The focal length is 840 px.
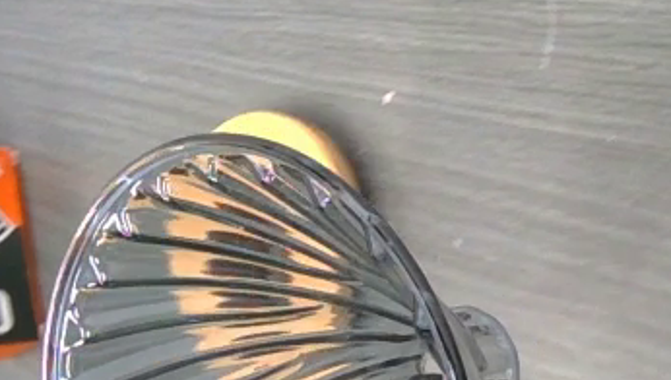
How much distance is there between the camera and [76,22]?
22.31 inches

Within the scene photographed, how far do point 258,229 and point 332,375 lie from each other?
0.110 ft

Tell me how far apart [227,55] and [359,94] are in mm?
98

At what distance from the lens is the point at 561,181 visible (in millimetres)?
321

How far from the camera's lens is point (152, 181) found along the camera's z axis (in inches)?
6.76

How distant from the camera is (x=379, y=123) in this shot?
0.388 meters

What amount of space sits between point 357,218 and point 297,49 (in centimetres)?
29.3

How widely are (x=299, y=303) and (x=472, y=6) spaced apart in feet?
0.713

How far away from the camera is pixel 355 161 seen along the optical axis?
0.397 meters

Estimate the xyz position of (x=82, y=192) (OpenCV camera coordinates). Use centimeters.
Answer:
(-15.2, 0.4, 55.2)

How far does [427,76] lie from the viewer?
0.371m

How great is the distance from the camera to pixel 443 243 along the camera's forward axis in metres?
0.359

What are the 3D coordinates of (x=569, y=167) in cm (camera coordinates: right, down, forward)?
(9.1, -0.9, 31.9)

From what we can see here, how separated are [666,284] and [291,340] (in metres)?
0.168

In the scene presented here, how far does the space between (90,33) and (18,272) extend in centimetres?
15.8

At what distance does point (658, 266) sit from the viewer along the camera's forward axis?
0.951 ft

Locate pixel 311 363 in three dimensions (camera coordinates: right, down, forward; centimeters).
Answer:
(-0.5, 3.7, 17.6)

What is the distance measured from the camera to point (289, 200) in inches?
6.31
